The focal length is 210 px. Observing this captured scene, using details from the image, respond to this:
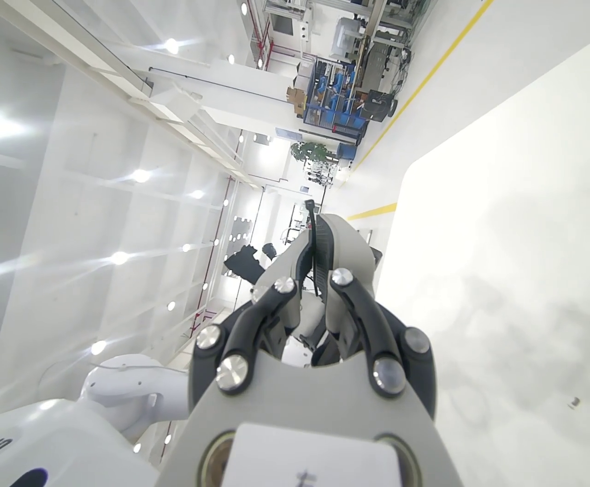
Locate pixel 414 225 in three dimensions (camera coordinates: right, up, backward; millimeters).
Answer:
(263, 7, -532)

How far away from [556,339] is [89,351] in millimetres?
6082

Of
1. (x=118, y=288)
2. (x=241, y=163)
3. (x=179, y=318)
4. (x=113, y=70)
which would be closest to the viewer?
(x=113, y=70)

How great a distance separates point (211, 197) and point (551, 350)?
7.391 m

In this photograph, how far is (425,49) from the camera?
8.166ft

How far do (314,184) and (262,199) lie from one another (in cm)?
188.2

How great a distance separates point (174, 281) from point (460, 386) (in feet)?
21.940

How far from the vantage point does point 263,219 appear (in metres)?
7.225

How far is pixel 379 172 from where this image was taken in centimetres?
311.5

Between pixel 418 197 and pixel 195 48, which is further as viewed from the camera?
pixel 195 48

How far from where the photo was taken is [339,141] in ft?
16.068

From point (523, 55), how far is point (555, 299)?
161.7 centimetres

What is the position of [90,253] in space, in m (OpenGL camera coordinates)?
(-3.936, -0.452, -3.644)

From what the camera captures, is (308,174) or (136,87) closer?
(136,87)

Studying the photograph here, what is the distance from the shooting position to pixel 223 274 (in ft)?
23.614

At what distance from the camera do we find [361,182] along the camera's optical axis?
13.122 ft

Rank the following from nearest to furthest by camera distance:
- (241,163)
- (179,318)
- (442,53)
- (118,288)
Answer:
(442,53)
(118,288)
(179,318)
(241,163)

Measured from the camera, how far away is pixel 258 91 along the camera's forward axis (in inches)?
177.63

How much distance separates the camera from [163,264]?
201.75 inches

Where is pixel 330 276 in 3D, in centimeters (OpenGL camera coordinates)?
(0.7, -2.1, -8.8)

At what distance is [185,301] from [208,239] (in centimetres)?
195.9

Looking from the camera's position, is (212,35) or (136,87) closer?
(136,87)

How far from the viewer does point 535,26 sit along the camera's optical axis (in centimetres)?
106.7
